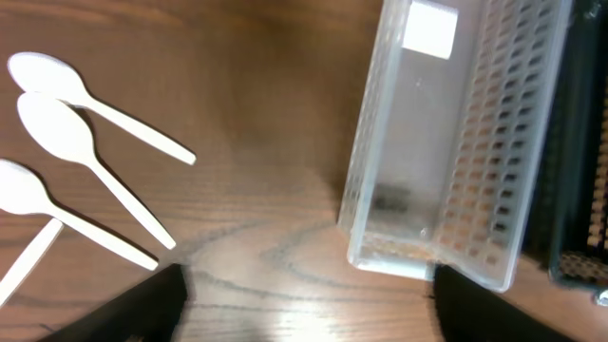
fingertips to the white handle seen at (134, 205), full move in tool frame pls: 15.1 centimeters left, 7.4 centimeters down and 15.8 centimeters forward
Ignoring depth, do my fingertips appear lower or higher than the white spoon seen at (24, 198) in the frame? lower
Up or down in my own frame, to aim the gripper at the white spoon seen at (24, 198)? down
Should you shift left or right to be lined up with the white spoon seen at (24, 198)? left
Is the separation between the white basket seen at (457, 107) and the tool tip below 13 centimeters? no
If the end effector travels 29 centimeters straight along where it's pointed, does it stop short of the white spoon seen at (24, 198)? no
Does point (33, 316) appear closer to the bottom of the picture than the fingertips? yes
